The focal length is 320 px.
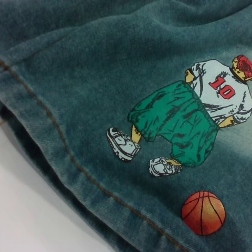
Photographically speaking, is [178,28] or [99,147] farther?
[178,28]

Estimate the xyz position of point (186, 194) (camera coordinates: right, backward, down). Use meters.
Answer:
(0.038, -0.200, 0.043)

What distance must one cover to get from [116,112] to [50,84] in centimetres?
4.4

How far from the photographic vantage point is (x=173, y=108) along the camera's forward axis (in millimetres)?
220

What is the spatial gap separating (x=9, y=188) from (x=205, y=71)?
0.535ft

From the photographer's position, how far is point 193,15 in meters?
0.254

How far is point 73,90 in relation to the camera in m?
0.194

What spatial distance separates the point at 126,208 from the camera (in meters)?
0.180

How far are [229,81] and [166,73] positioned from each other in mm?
59

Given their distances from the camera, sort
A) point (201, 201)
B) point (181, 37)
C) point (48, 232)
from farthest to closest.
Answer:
point (181, 37) > point (201, 201) > point (48, 232)

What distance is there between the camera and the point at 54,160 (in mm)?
177

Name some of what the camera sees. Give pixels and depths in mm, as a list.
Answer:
- orange basketball [202,213]: 199 mm
- numbered shirt [226,95]: 246 mm

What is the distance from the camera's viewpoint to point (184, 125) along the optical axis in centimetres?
22.0

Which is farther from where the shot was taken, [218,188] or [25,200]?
[218,188]

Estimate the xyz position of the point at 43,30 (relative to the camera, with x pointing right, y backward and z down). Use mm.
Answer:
(-52, -207, -61)

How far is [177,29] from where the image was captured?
0.766 feet

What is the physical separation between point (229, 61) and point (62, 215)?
7.09 inches

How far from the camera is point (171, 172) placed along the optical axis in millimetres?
202
